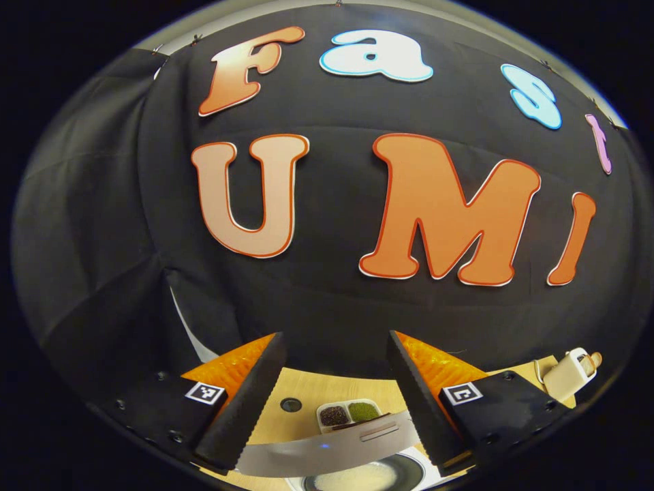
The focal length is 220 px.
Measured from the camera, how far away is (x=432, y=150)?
28.8 cm

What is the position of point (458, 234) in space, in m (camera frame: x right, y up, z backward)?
(0.226, 0.023, -0.326)

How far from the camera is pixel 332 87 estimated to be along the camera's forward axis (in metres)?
0.276

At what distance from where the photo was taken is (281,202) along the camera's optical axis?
38.6cm

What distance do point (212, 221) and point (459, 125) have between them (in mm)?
544

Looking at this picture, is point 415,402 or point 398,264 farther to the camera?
point 398,264

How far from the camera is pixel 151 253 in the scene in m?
0.505

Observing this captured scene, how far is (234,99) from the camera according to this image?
32.1cm

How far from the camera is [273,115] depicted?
0.322 meters

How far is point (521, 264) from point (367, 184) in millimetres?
374

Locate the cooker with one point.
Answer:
(361, 470)

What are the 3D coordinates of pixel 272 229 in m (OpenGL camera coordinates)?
(-0.107, 0.036, -0.415)

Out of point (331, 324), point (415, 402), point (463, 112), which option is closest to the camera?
point (415, 402)

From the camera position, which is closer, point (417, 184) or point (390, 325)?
point (417, 184)

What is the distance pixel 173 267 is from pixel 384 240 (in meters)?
0.608

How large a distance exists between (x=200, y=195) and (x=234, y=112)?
0.734 ft

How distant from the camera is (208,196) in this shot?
1.383 feet

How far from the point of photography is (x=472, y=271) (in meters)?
0.346
